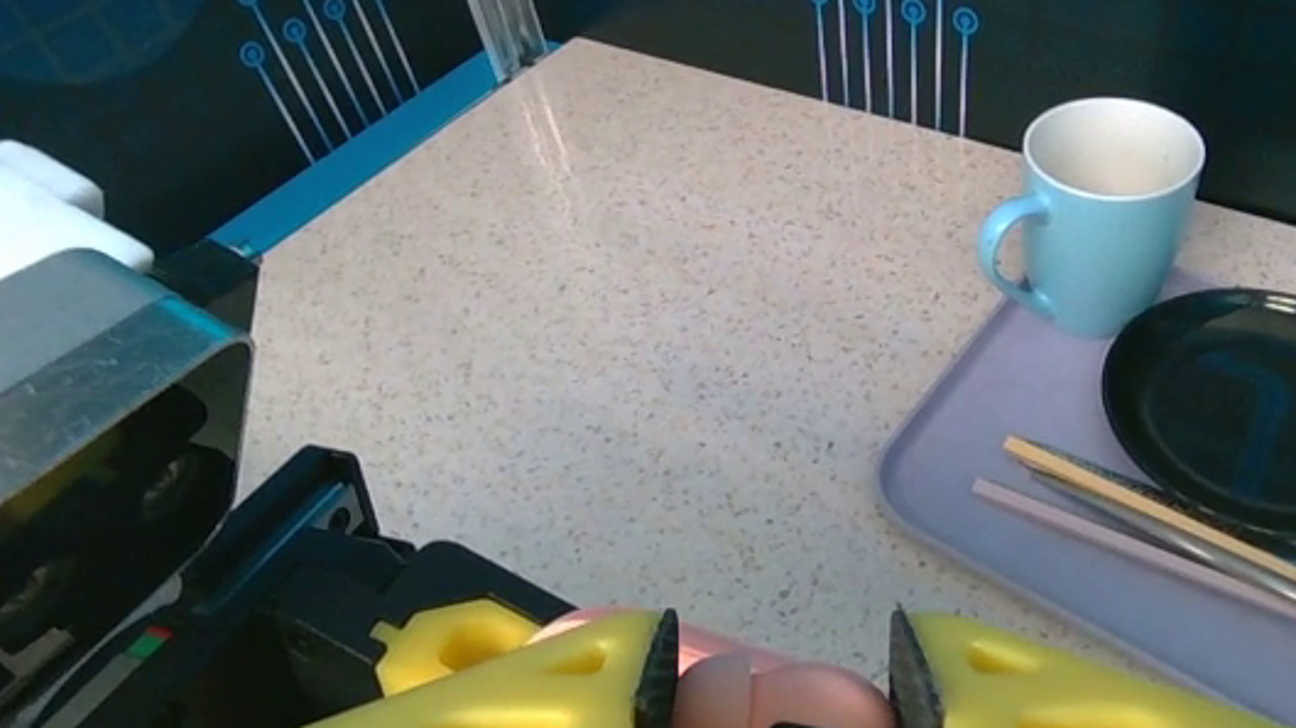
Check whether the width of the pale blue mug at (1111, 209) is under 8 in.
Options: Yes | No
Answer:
Yes
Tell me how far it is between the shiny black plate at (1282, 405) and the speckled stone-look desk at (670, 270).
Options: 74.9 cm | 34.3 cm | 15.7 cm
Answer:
34.3 cm
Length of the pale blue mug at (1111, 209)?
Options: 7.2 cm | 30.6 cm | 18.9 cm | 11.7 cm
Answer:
11.7 cm
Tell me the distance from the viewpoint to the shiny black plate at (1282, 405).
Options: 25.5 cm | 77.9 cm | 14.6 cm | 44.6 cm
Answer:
44.6 cm
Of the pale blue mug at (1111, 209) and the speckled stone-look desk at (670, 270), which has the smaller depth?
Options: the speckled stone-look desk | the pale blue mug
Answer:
the pale blue mug
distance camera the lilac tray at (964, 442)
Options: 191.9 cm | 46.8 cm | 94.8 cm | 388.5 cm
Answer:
46.8 cm
